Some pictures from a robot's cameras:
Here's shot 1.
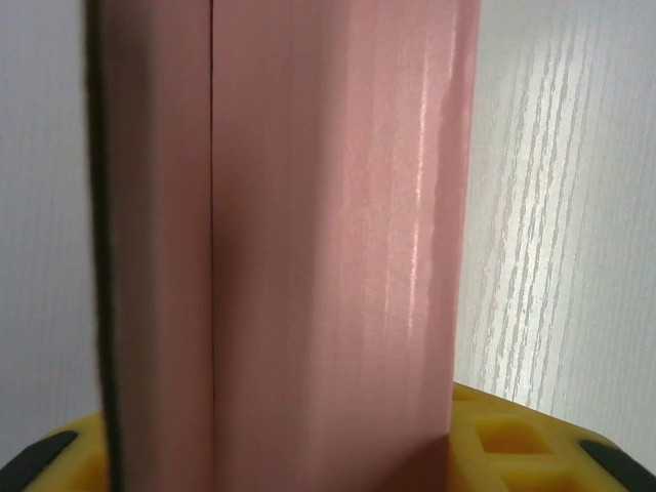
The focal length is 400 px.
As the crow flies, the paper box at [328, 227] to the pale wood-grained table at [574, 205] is 141 mm.
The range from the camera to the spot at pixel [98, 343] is 175 mm.
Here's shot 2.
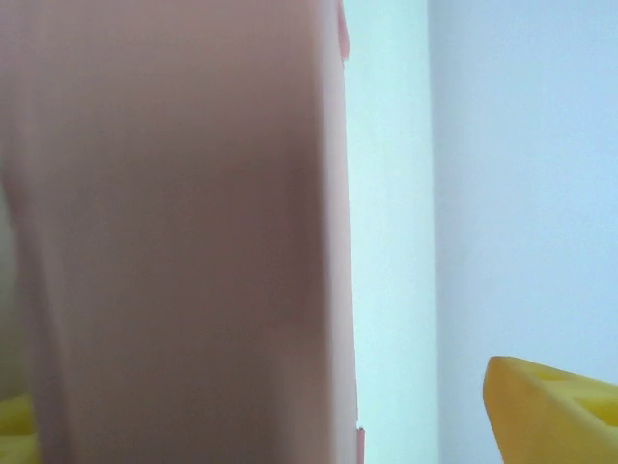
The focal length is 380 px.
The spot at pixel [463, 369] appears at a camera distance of 494 mm.
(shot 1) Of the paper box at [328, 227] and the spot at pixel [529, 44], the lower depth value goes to the paper box at [328, 227].
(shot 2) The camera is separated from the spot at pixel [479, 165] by 432 mm.
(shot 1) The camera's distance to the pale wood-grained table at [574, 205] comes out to 156 mm.
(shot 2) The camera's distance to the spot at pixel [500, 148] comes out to 416 mm.
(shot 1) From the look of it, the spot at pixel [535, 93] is 153 mm from the camera.
